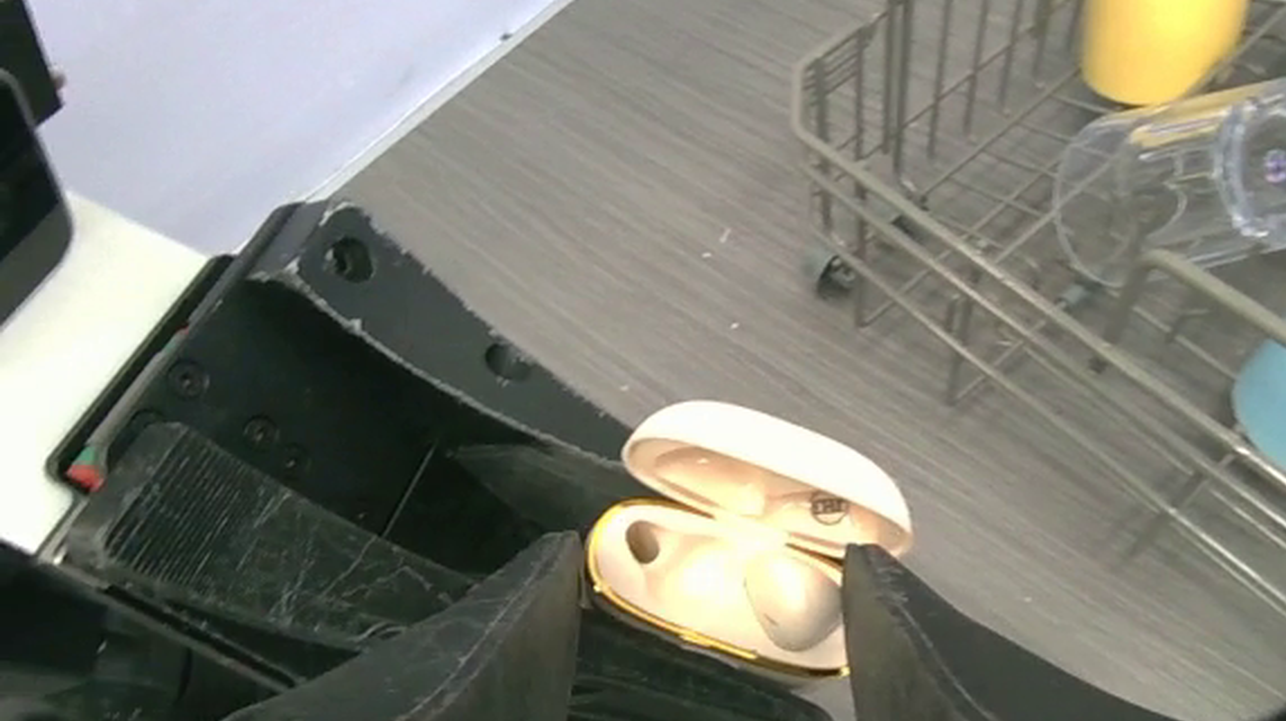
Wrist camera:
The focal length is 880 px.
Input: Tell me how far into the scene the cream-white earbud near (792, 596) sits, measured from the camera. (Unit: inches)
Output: approximately 6.1 in
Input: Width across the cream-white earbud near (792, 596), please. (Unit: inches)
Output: approximately 0.6 in
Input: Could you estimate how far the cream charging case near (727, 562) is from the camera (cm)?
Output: approximately 15.8 cm
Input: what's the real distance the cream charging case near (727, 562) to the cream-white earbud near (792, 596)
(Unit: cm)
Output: approximately 1.3 cm
